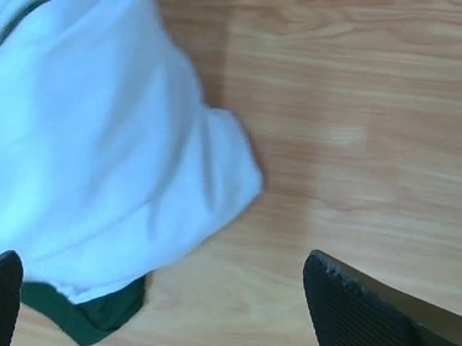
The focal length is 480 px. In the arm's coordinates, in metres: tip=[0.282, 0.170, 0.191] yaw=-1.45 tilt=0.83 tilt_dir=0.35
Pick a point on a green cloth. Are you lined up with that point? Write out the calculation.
Green cloth: at (89, 321)
Going straight down, the gripper lands at: (223, 221)
Error right in the picture ≈ -0.093 m
Error up in the picture ≈ -0.073 m
Picture right, in the arm's axes = (cos(yaw), sin(yaw)) = (cos(-1.45), sin(-1.45)) = (0.121, -0.993)
Picture up, in the arm's axes = (-sin(yaw), cos(yaw)) = (0.993, 0.121)
Move = error right × picture right + error up × picture up = -0.093 × (0.121, -0.993) + (-0.073) × (0.993, 0.121) = (-0.084, 0.084) m
Target = tip + move = (0.282, 0.170) + (-0.084, 0.084) = (0.198, 0.254) m
Length of the move = √((-0.084)² + 0.084²) = 0.119 m
Lined up (within 0.02 m)? 0.119 ≥ 0.02, so no
